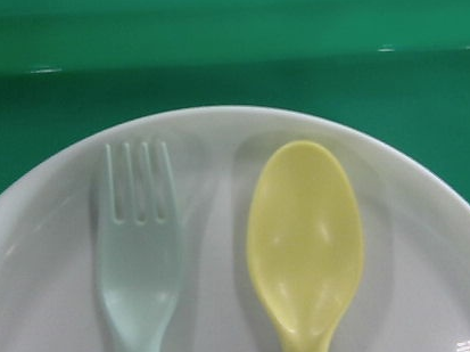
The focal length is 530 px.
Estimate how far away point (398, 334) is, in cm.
16.2
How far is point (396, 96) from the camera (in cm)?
17.5
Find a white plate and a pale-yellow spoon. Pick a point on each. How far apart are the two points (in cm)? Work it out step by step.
White plate: pixel (445, 309), depth ≈ 16.2 cm
Pale-yellow spoon: pixel (304, 226), depth ≈ 15.4 cm
Difference across the image ≈ 5.2 cm
Depth difference = 16.2 − 15.4 = 0.8 cm
Total distance = √(difference across the image² + depth difference²) = √(5.2² + 0.8²) = 5.3 cm
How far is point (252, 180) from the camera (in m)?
0.17
